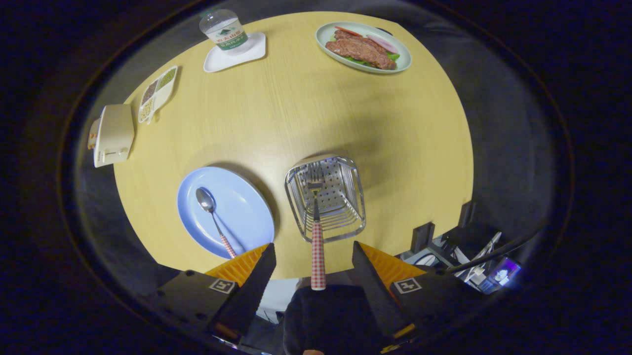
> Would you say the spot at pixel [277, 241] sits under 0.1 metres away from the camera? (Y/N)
N
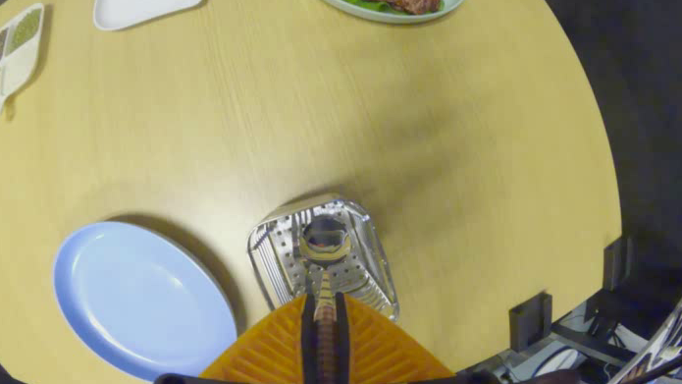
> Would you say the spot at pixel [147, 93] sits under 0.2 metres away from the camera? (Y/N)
N
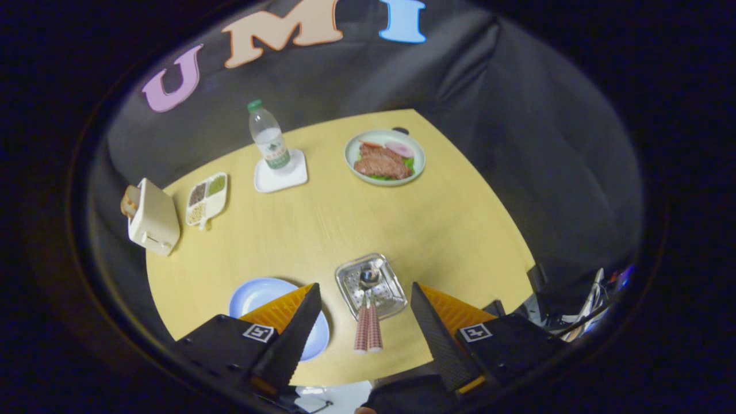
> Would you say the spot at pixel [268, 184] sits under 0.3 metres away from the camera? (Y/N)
N
